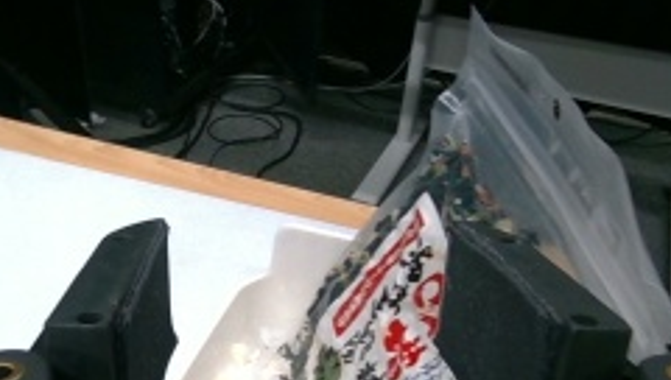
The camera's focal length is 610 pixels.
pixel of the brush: Not in this picture.
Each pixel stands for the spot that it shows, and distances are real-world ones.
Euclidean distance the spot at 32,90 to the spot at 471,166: 156.1 cm.
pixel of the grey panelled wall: Not in view.
